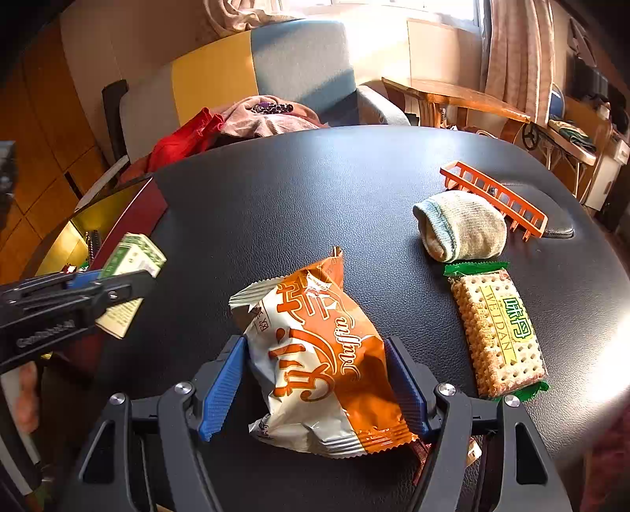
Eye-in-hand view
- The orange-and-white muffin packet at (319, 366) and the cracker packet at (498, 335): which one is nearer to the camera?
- the orange-and-white muffin packet
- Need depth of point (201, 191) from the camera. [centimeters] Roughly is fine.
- 32 cm
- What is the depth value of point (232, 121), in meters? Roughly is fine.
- 0.54 m
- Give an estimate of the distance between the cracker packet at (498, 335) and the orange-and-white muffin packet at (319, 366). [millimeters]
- 114 mm
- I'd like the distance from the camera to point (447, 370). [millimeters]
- 128 mm
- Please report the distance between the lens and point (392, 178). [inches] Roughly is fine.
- 10 in
